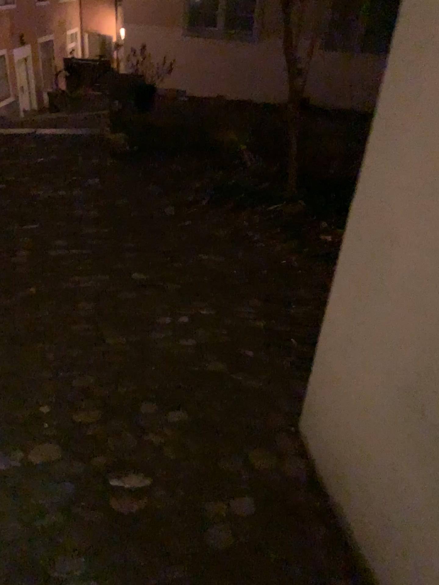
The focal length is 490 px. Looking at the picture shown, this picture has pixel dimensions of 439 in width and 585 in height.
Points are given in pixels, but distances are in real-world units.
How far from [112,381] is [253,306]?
3.09ft

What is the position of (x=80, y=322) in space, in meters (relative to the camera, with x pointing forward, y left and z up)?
(2.28, 0.65, -0.17)

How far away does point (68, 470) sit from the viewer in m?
1.51

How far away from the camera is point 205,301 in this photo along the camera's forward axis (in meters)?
2.58

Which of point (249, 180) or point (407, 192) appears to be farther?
point (249, 180)

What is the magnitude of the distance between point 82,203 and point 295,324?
2177 millimetres

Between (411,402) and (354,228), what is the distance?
45cm

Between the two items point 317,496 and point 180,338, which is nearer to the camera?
point 317,496

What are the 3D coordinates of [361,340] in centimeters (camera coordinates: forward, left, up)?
(125, -37, -14)

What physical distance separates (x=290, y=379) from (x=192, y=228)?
1.78 m

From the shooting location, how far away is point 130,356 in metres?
2.08

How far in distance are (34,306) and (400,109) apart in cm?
192

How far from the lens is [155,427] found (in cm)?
172

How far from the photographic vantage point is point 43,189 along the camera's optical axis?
409 centimetres

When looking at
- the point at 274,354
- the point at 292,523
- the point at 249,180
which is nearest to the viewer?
the point at 292,523

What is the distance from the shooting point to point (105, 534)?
134 centimetres

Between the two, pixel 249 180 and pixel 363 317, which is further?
pixel 249 180

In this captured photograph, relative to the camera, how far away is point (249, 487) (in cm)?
152

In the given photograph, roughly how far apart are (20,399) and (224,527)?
2.89 ft

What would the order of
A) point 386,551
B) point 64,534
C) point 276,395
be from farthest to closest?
1. point 276,395
2. point 64,534
3. point 386,551

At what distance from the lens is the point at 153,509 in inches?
55.8

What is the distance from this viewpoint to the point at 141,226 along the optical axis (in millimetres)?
3502

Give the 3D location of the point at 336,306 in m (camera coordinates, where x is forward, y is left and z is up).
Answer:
(1.40, -0.34, -0.06)
